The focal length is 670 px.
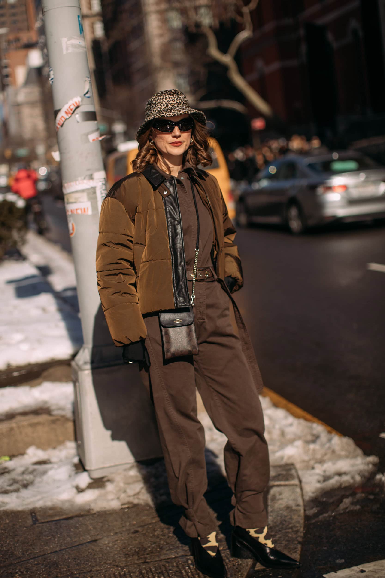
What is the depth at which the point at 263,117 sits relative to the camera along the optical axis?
4147cm

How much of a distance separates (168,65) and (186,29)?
14.2 ft

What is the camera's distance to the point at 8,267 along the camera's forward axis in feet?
39.4

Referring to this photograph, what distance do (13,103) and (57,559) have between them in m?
10.1

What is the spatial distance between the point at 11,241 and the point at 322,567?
36.8ft

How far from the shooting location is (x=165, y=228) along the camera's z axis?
2.80 m

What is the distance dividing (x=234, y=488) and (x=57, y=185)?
135 ft

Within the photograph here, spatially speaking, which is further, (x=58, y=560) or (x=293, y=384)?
(x=293, y=384)

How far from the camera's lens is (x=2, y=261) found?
12.9 m

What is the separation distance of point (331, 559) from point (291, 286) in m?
6.24

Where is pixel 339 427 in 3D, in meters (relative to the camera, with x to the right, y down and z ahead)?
(0.96, 0.90, 4.38)

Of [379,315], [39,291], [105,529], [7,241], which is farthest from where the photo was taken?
[7,241]

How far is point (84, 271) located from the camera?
3904 mm

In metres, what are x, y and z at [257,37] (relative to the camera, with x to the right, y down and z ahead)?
(4.14, -15.96, 42.78)

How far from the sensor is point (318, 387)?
17.1 ft

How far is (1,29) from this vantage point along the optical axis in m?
5.64

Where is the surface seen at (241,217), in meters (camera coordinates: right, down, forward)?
(1.24, -1.78, 16.88)

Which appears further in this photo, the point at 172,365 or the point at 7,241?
the point at 7,241

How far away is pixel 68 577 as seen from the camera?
2922 millimetres

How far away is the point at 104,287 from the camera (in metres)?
2.76

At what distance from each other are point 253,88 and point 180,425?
44.8 m

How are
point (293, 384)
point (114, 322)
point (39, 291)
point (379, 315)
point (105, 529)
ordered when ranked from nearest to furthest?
point (114, 322) → point (105, 529) → point (293, 384) → point (379, 315) → point (39, 291)

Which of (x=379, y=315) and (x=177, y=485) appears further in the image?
(x=379, y=315)
